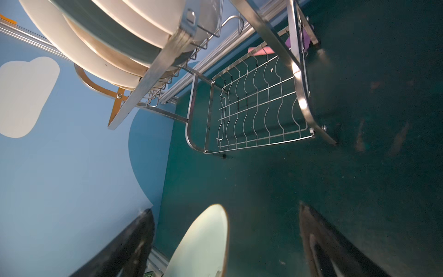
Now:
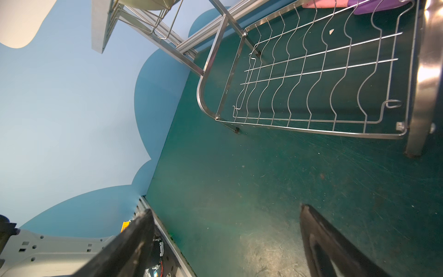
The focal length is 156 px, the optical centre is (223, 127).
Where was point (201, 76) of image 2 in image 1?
[186, 123]
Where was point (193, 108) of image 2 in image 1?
[184, 148]
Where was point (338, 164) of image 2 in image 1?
[297, 162]
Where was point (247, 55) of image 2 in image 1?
[219, 96]
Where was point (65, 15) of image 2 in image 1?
[60, 99]
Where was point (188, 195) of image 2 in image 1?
hidden
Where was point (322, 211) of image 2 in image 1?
[296, 200]
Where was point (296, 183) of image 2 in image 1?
[275, 185]
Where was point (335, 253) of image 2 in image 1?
on the gripper
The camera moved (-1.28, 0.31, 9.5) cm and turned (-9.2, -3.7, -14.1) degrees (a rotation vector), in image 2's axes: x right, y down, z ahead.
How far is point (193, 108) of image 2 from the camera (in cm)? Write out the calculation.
Same point in image 1: (184, 148)
Lens distortion: small
Without the rotation = (184, 148) rotated by (9.2, 3.7, 14.1) degrees = (194, 114)
Disparity in y = 114 − 108 = 6 px, too small to triangulate
Depth by eye ≈ 65.3 cm
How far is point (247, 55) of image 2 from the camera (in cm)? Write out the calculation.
Same point in image 1: (219, 96)
Lens distortion: small, but non-square pixels can throw off triangulation
Depth by eye ≈ 50.2 cm
